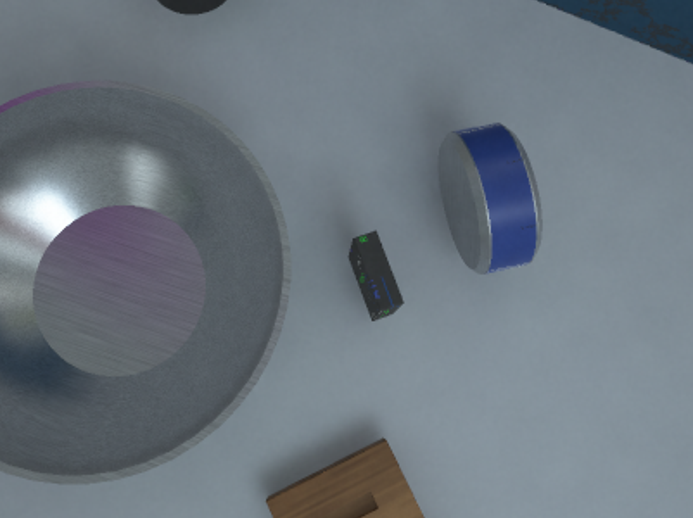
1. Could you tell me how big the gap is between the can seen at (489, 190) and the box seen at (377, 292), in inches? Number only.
2
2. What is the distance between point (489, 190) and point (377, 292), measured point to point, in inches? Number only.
3
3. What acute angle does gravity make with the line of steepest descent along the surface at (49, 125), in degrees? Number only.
25
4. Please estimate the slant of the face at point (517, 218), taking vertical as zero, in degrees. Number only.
59
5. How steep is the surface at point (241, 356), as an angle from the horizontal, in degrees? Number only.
53
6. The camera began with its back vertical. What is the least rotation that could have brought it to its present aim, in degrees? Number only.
79
